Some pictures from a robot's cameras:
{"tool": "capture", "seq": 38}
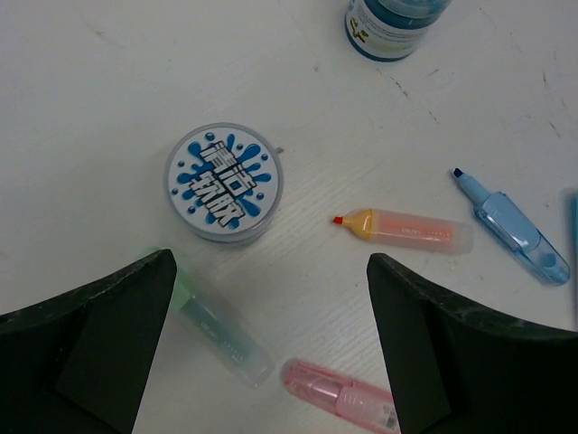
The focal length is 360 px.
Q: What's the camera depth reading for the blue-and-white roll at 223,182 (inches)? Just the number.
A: 7.4
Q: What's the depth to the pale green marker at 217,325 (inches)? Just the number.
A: 9.4
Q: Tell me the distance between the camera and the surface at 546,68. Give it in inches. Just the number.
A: 11.6
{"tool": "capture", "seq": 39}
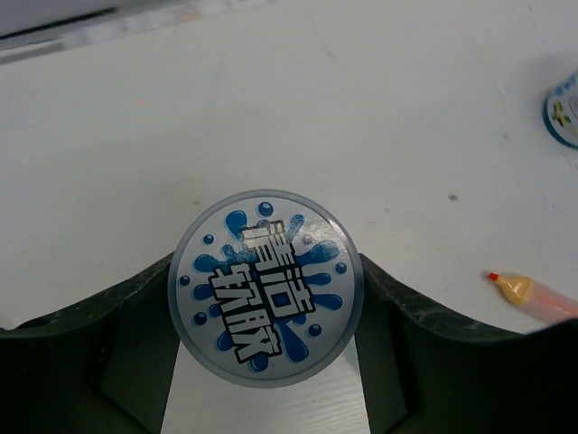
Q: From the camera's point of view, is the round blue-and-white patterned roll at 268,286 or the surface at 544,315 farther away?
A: surface at 544,315
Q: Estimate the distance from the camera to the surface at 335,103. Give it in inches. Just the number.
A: 11.6
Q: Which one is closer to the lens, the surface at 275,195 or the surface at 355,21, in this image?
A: surface at 275,195
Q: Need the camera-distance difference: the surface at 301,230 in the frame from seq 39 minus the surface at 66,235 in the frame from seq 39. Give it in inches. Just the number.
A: -6.4
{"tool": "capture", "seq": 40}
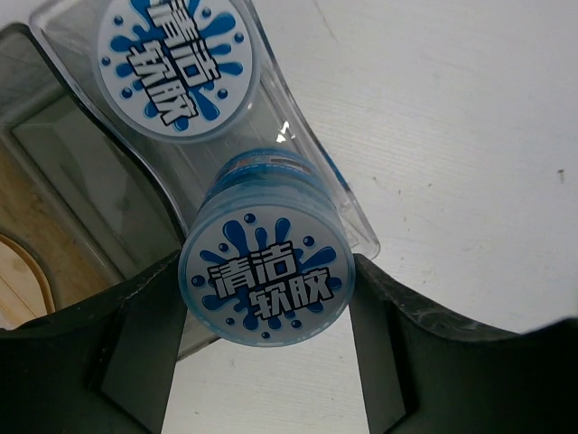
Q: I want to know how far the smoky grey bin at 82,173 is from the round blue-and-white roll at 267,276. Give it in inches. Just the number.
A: 6.2
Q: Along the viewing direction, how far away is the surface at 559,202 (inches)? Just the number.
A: 9.3
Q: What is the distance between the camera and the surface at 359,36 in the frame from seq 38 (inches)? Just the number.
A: 10.5
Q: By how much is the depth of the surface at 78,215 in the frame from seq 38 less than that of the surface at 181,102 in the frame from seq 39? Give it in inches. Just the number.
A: 2.0
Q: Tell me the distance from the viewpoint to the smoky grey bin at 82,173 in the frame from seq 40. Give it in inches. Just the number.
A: 8.5
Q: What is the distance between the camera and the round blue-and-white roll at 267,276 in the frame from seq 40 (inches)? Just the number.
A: 4.8
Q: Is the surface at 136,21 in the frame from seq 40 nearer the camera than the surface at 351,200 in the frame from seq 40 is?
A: Yes.
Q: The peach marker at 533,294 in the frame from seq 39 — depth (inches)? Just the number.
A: 10.0
